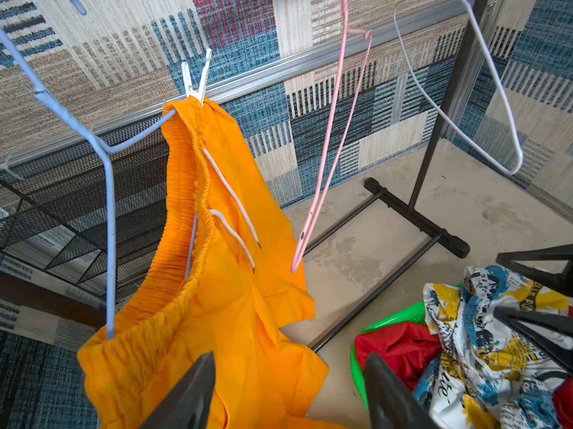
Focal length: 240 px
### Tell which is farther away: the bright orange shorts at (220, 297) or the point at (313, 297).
The point at (313, 297).

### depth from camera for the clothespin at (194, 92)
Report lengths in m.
0.310 metres.

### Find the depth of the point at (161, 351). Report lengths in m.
0.153 metres.

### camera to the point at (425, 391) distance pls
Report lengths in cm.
34.7 centimetres.

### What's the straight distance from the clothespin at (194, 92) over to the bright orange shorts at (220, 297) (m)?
0.242 metres.

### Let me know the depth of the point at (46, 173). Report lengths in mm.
438 millimetres.

